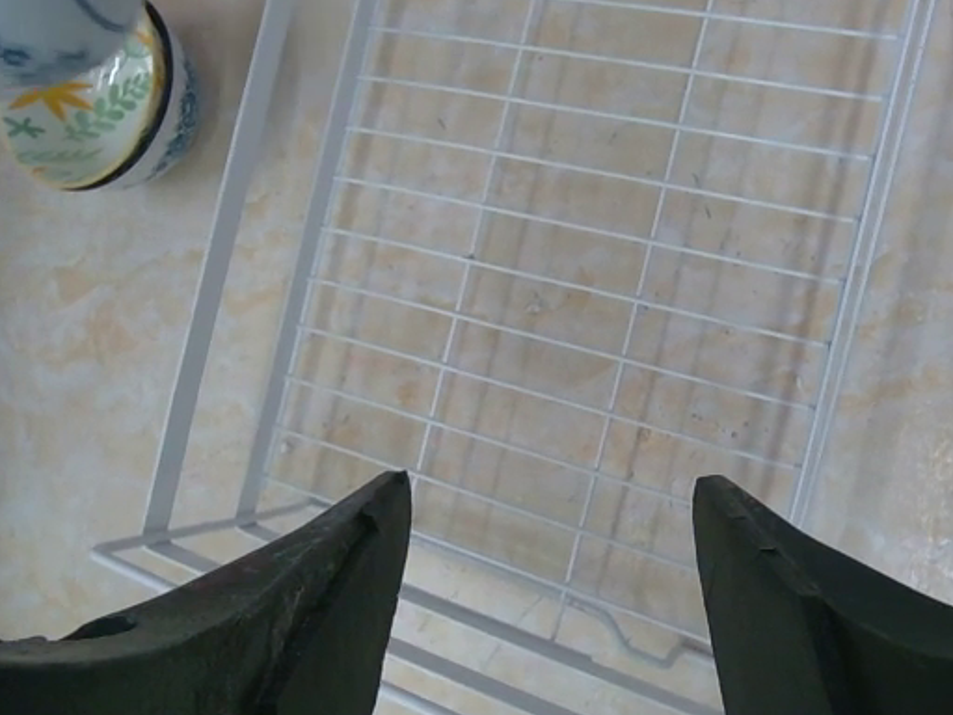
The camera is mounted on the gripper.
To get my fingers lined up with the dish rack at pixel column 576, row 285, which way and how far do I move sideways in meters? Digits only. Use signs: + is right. +0.008
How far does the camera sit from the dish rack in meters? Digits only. 0.376
